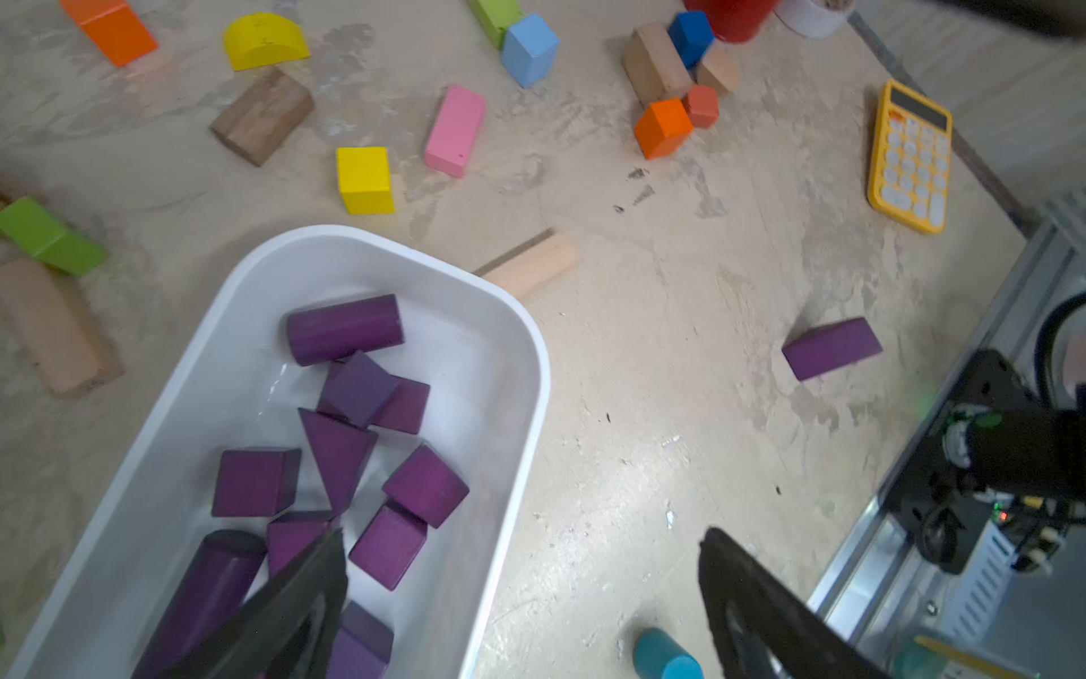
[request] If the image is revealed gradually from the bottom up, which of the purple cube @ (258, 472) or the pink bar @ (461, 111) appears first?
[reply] The purple cube
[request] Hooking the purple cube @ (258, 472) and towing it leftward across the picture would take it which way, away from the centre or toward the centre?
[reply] Away from the centre
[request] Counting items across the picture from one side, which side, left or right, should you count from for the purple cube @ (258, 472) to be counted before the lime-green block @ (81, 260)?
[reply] Right
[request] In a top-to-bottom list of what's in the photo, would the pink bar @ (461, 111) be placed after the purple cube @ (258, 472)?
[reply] No
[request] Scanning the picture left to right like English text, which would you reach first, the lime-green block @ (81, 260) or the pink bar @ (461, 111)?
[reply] The lime-green block
